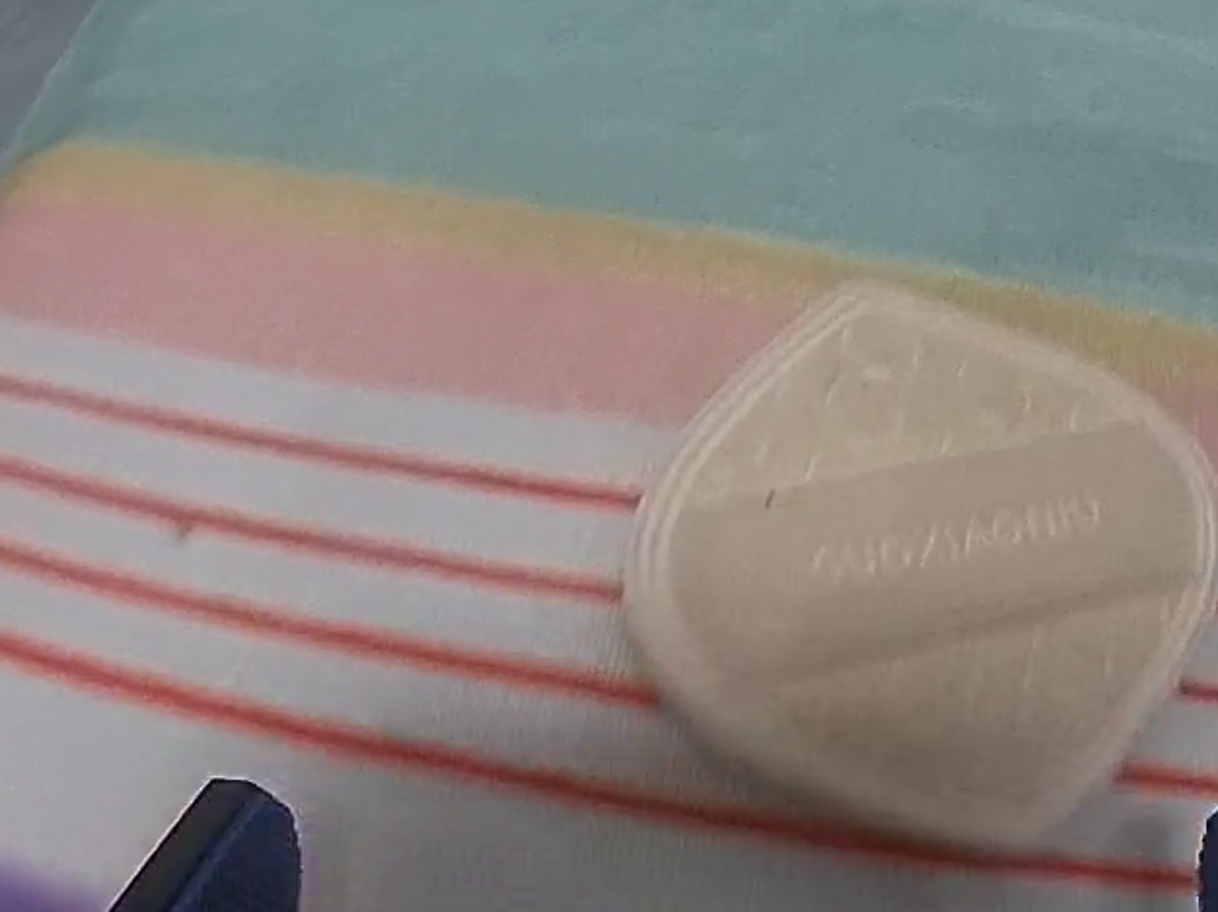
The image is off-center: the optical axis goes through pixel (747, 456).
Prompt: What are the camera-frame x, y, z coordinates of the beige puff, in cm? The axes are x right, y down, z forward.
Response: (1.9, 1.3, 12.9)

